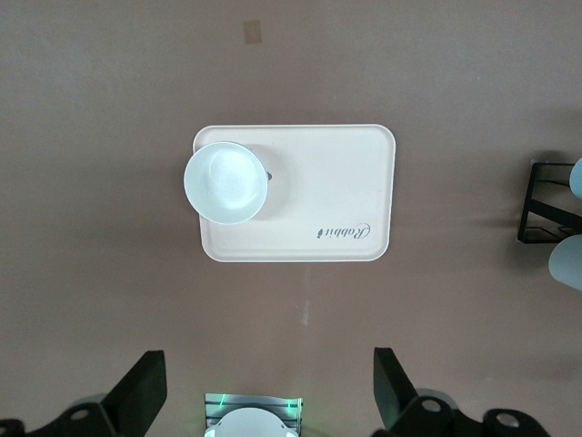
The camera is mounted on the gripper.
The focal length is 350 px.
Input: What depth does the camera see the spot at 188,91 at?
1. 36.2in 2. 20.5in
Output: 2
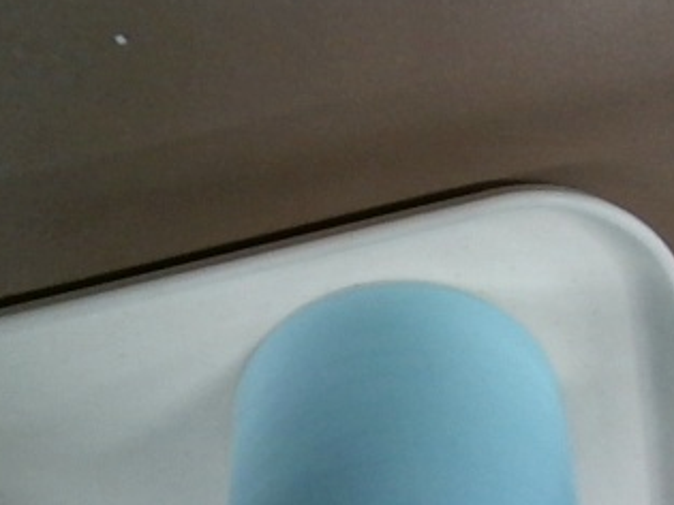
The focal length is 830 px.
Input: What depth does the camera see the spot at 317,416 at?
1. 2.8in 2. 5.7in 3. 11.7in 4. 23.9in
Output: 2
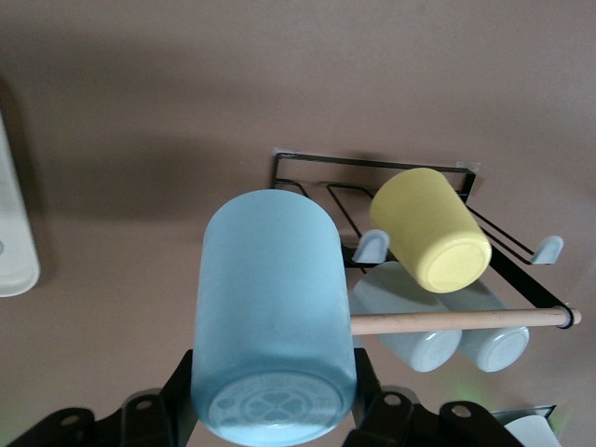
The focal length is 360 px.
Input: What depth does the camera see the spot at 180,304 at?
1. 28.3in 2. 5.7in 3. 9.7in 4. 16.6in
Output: 4
